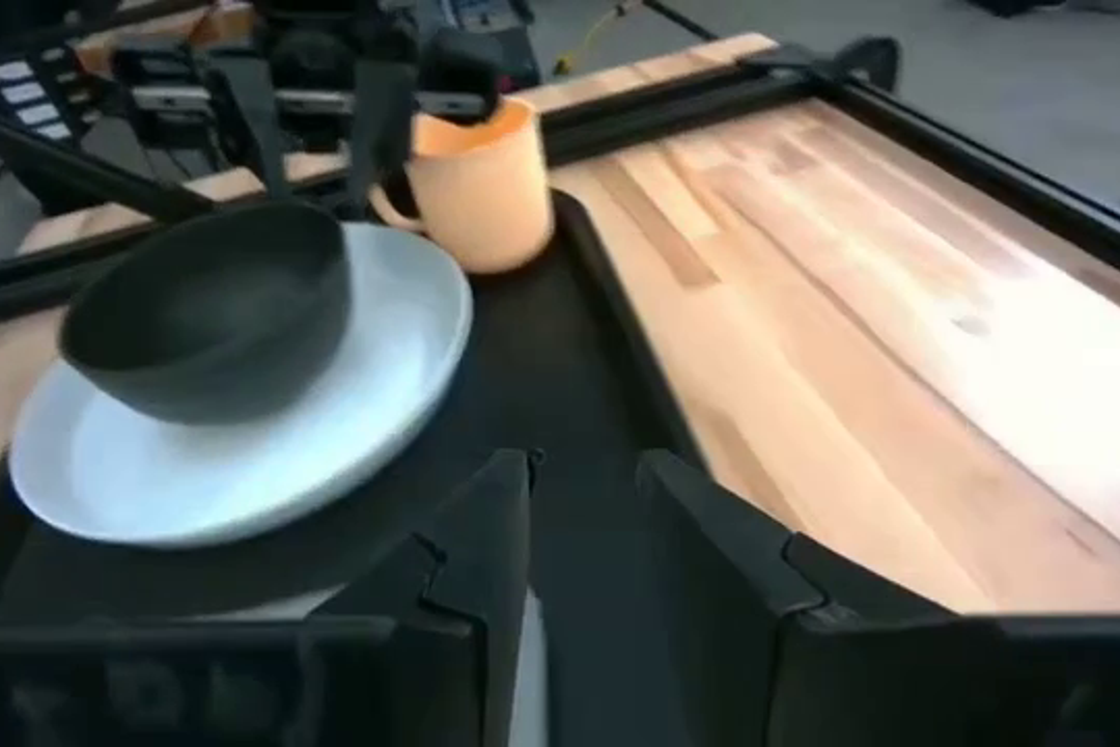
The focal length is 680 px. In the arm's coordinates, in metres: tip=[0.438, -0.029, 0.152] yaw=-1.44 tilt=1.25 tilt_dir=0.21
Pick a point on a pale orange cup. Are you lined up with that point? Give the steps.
Pale orange cup: at (478, 183)
Where the gripper would land if it went straight down: below the picture
Offset right in the picture ≈ -0.058 m
Offset up in the picture ≈ 0.301 m
Picture right, in the arm's axes = (cos(yaw), sin(yaw)) = (cos(-1.44), sin(-1.44)) = (0.130, -0.991)
Picture up, in the arm's axes = (-sin(yaw), cos(yaw)) = (0.991, 0.130)
Move = offset right · picture right + offset up · picture up = -0.058 · (0.130, -0.991) + 0.301 · (0.991, 0.130) = (0.291, 0.097) m
Target = tip + move = (0.438, -0.029) + (0.291, 0.097) = (0.729, 0.068) m
Length of the move = √(0.291² + 0.097²) = 0.307 m
Lined up (within 0.02 m)? 0.307 ≥ 0.02, so no
